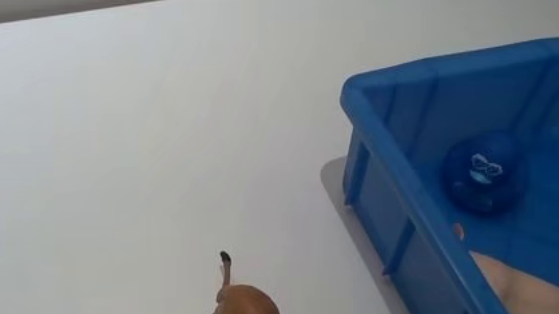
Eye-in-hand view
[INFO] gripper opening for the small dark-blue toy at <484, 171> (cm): 4.3
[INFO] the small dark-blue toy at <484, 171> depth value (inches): 10.6
